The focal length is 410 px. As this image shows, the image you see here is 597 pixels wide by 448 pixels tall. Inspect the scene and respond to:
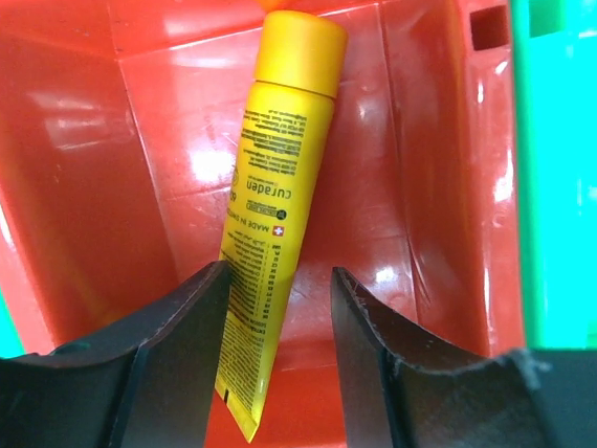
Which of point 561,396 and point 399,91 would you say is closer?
point 561,396

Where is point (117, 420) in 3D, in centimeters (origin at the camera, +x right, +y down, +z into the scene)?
(-2.7, 2.9, 6.0)

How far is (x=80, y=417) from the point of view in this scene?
0.053 m

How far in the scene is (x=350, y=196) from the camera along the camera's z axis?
165 mm

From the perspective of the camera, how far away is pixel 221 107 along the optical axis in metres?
0.159

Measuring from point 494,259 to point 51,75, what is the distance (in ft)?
0.451

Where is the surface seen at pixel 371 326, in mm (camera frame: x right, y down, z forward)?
(16, 22, 89)

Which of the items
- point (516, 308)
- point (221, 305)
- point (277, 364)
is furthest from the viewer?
point (277, 364)

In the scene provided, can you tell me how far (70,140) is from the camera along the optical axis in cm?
13.0

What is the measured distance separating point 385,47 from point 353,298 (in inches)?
3.78

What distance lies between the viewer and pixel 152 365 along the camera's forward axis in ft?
0.236

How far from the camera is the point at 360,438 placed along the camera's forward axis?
8.3 cm

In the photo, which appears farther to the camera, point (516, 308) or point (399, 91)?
point (399, 91)

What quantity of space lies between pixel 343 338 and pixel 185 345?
0.137 feet

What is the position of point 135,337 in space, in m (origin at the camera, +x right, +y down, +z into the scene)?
(-0.032, 0.022, 0.080)

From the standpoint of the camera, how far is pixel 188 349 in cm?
9.6

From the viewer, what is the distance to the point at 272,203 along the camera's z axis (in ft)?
0.447

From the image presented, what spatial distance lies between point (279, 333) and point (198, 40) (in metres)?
0.113

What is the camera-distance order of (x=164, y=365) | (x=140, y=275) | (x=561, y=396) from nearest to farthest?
(x=561, y=396)
(x=164, y=365)
(x=140, y=275)

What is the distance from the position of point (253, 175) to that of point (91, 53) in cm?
7.2

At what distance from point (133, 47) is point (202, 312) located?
0.103 metres

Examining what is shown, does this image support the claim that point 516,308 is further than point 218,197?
No

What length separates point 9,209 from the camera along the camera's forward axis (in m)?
0.109
